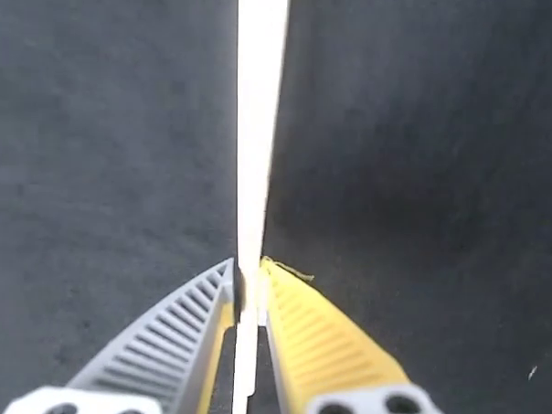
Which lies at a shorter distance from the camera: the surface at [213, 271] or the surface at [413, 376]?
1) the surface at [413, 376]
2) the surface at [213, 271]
2)
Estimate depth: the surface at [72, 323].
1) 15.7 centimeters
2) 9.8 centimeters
1)
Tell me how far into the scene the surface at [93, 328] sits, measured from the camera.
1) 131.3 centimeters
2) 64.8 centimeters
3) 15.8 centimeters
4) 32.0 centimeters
3)
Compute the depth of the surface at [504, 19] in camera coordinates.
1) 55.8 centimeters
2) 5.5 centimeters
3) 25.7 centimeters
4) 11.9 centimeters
4)
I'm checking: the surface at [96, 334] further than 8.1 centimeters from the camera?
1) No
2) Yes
2)
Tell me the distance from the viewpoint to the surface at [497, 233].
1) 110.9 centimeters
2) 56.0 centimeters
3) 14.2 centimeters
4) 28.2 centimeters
3)
